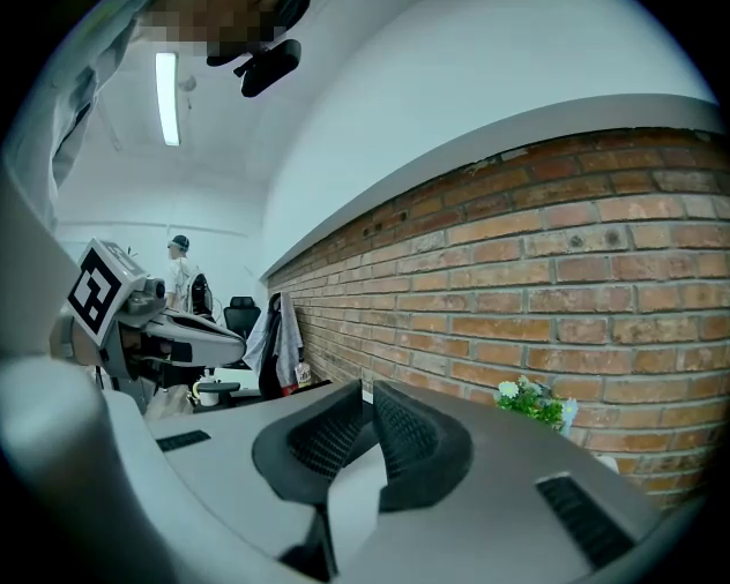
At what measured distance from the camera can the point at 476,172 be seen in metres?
0.38

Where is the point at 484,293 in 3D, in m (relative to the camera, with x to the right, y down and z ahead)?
(0.294, 0.004, 0.377)

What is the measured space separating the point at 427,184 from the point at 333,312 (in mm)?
734

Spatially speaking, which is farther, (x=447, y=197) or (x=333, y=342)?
(x=333, y=342)

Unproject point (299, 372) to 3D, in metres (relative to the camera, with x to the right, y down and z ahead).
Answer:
(-0.388, 0.478, 0.943)

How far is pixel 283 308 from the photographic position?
1095 mm

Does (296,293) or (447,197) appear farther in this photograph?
(296,293)

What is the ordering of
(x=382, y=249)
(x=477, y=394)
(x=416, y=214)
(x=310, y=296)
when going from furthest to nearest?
(x=310, y=296)
(x=382, y=249)
(x=416, y=214)
(x=477, y=394)

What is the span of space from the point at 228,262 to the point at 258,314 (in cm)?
100.0

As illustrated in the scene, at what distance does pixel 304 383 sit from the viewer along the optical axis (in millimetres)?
940

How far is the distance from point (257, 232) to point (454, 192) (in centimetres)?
322.1

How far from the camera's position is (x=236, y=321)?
233.6 cm

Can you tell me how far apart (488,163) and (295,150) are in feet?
6.22

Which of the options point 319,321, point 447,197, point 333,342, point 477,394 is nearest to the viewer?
point 477,394

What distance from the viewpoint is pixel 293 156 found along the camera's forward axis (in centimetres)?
143.4

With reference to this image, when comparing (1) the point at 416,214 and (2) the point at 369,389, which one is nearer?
(1) the point at 416,214

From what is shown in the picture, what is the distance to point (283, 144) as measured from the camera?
1921 mm

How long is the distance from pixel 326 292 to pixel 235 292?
2.38 m

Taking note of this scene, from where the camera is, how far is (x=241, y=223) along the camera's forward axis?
252.0cm

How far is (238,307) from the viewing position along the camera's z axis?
2.38 m

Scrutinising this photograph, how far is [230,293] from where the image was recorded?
2.39 metres

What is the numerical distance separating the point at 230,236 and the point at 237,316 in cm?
135.3

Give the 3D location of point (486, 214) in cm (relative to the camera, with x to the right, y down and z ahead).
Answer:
(31.3, -20.1, 37.1)
